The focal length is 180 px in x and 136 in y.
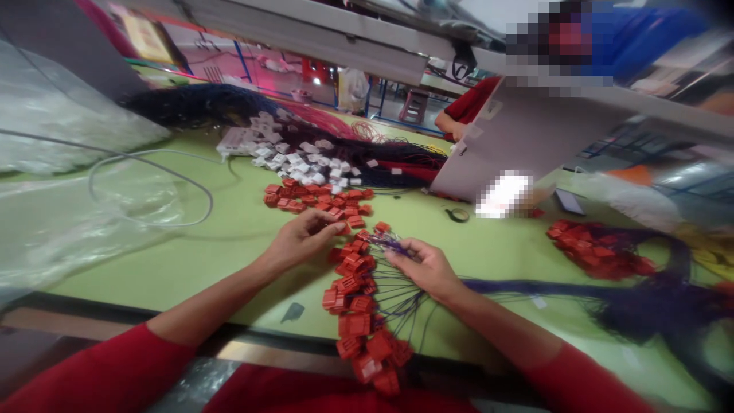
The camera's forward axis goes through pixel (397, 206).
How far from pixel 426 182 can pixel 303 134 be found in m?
0.361

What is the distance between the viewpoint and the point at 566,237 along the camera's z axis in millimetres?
448

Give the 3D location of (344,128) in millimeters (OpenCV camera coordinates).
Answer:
(-203, -396, 699)

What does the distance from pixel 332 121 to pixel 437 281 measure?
2.666 feet

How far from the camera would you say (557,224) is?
20.22 inches

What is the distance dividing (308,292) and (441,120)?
3.230ft

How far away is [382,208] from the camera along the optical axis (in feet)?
1.472

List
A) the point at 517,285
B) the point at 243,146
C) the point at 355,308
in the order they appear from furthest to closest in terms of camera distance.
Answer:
the point at 243,146, the point at 517,285, the point at 355,308

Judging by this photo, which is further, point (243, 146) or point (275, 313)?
point (243, 146)

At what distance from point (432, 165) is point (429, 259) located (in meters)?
0.358

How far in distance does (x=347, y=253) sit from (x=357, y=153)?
35.9cm

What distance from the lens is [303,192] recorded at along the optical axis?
1.340ft

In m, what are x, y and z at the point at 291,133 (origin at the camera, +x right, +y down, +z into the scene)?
(-0.266, -0.242, 0.458)

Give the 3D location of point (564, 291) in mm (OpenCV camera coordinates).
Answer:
(343, 229, 374)

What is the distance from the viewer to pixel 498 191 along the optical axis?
46.3cm

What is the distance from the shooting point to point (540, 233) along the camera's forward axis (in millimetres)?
504

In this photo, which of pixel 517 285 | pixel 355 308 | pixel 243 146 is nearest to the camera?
pixel 355 308

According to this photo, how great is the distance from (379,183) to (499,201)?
0.325 m

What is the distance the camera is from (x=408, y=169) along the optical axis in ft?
1.702

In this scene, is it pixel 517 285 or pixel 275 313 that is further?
pixel 517 285

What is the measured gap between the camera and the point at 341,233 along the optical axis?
0.303 m

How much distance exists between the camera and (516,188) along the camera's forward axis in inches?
18.71
